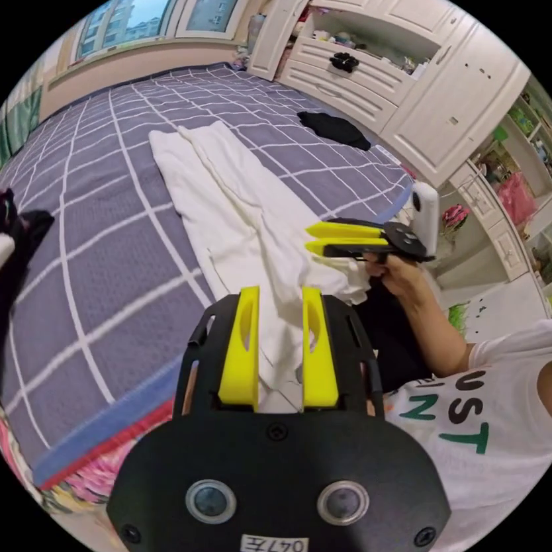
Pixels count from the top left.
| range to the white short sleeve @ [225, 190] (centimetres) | 41.1 |
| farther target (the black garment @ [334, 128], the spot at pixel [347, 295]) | black garment @ [334, 128] |
